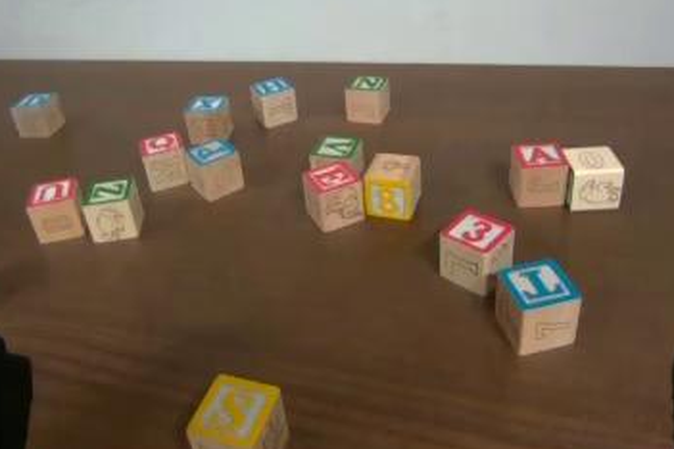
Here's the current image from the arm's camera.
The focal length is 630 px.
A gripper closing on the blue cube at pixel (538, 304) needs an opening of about 43 mm.
